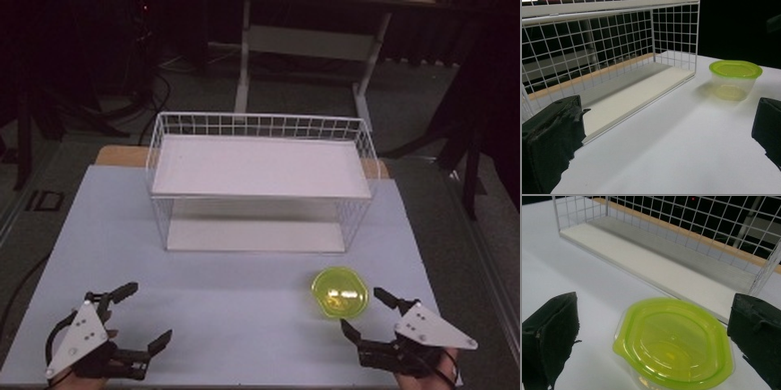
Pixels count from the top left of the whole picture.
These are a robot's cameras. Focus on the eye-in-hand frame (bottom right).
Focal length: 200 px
Which sits in front relative to the camera, the spot at pixel <606, 220> or the container at <674, 344>?
the container at <674, 344>
From the container at <674, 344>, how far is the spot at pixel <637, 317> (mm)?
around 46 mm
Can you tell how far the spot at pixel <756, 276> is from the camera (mm)?
around 388 mm
distance the spot at pixel <756, 276> and the spot at pixel <606, 220>
I need it in mm.
around 368 mm
please estimate depth for the spot at pixel <771, 362>
I need it in mm.
around 73 mm
Relative to the spot at pixel <526, 323>, how far back does the spot at pixel <637, 317> sit (mm)?
around 135 mm
How far is the spot at pixel <526, 323> away from the spot at pixel <771, 362> (mm)?
around 88 mm
